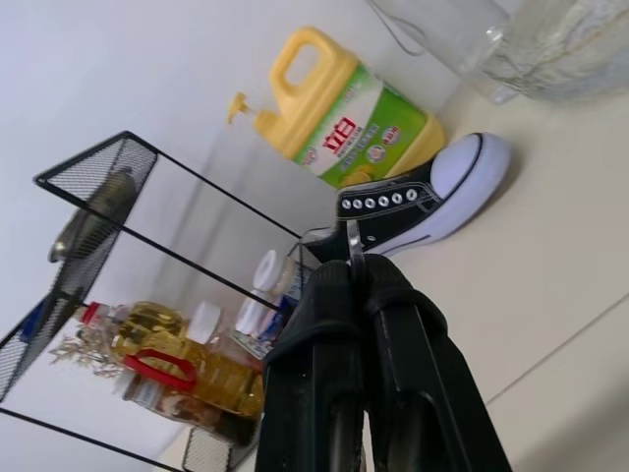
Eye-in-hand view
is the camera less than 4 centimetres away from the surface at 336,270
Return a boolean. false
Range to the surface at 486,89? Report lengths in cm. 43.2 centimetres
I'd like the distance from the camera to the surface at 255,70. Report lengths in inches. 21.2 inches
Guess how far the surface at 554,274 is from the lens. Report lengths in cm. 26.6 centimetres
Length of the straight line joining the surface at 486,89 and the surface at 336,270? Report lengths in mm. 430 millimetres
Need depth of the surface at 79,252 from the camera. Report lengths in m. 0.414 metres
